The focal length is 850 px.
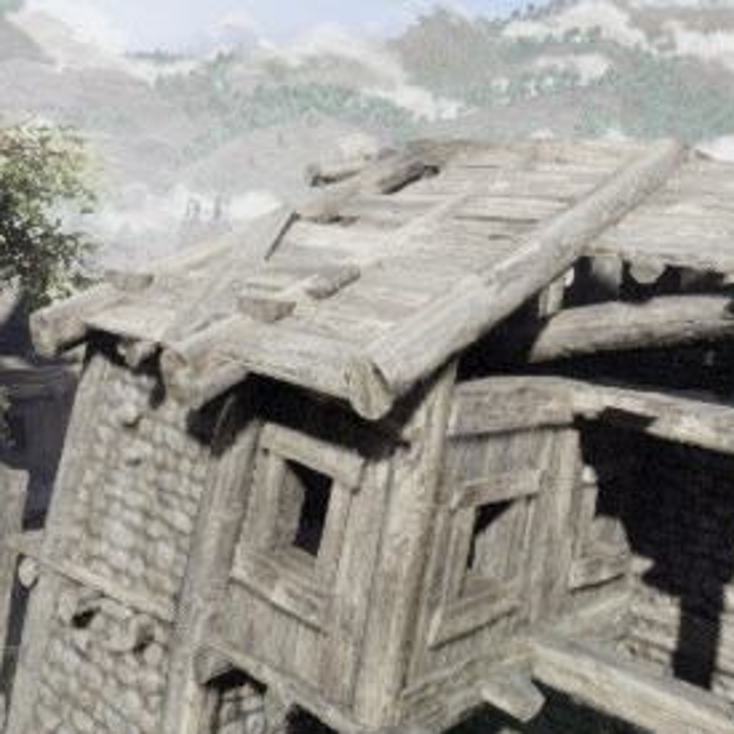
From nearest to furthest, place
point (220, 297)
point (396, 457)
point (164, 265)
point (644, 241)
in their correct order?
1. point (396, 457)
2. point (644, 241)
3. point (220, 297)
4. point (164, 265)

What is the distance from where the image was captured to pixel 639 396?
8.61m

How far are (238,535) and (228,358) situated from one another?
6.25ft

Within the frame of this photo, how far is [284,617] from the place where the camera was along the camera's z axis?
28.1 feet

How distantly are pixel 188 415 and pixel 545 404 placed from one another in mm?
3793

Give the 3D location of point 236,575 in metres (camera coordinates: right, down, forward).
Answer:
(-1.21, 1.97, 8.91)

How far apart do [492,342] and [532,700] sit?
3.64 metres

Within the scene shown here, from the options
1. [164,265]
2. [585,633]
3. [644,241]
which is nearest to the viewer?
[644,241]

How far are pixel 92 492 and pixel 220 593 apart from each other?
241cm

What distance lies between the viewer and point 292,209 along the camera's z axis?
38.0ft

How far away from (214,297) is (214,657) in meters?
3.58

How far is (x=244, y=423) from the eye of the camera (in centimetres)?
880

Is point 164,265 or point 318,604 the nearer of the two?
point 318,604

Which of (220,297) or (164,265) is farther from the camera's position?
(164,265)

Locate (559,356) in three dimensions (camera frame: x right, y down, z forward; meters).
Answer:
(2.13, -0.14, 9.22)

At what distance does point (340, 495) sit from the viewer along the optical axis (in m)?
8.09

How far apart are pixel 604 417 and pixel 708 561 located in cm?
293

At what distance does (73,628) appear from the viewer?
10395mm

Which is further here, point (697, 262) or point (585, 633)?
point (585, 633)

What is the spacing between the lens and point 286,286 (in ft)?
30.4

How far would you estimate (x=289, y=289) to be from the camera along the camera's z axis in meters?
9.11

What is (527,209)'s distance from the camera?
391 inches

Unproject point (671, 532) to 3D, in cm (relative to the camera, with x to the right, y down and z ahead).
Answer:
(386, 204, 1070)
